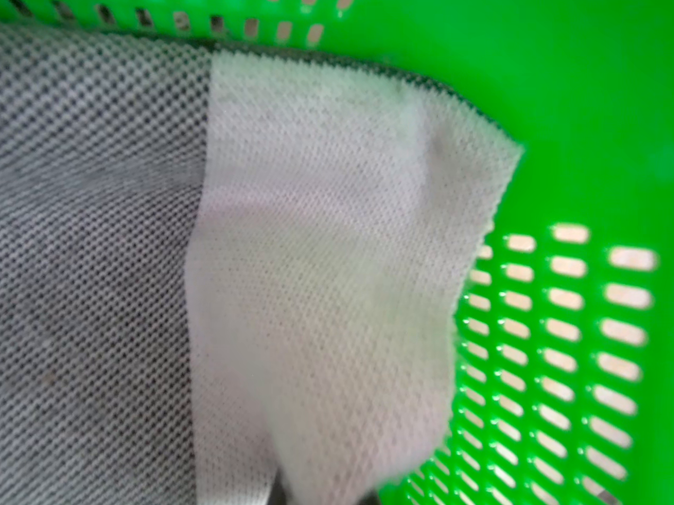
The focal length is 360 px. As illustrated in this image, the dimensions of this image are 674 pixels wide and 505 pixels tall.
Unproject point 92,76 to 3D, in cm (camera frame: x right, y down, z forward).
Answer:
(-4.8, -3.2, 6.8)

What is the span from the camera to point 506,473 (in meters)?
0.11

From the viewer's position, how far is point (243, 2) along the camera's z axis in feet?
0.24

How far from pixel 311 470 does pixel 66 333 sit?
71 millimetres

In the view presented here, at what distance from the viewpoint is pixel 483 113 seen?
0.306 feet

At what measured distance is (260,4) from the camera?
0.239 feet

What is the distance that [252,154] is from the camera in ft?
0.28

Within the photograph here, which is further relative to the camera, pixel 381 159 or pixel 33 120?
pixel 381 159

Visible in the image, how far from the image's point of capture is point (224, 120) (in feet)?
0.26

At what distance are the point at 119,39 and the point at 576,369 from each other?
126mm

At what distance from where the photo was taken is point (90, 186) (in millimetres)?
81

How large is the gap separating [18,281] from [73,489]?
54 millimetres

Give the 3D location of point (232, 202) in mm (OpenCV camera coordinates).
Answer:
(-28, -12, 94)

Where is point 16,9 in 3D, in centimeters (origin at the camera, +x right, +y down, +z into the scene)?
(-6.1, -4.3, 6.6)

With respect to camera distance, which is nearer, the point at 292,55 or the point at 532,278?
the point at 292,55

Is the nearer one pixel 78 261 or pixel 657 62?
pixel 657 62

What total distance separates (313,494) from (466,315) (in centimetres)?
7.5

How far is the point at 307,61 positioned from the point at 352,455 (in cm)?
7.7

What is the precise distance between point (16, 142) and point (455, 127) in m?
0.10

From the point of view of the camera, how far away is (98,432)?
0.298 feet

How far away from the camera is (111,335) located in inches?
3.58
